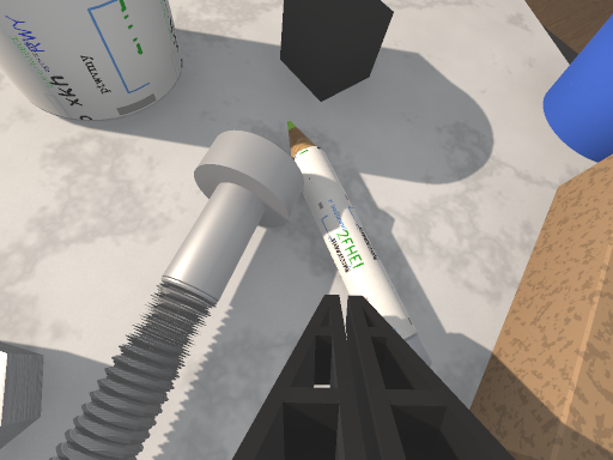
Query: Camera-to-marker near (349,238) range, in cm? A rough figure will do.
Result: 12 centimetres
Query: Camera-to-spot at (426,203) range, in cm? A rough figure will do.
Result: 15 centimetres
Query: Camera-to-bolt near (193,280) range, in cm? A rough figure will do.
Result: 9 centimetres
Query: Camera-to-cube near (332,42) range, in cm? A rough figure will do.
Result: 14 centimetres
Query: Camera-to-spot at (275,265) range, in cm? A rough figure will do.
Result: 13 centimetres
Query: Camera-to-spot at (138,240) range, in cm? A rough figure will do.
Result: 13 centimetres
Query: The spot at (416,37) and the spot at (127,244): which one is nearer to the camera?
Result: the spot at (127,244)
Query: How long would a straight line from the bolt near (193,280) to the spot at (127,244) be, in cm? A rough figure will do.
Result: 5 centimetres
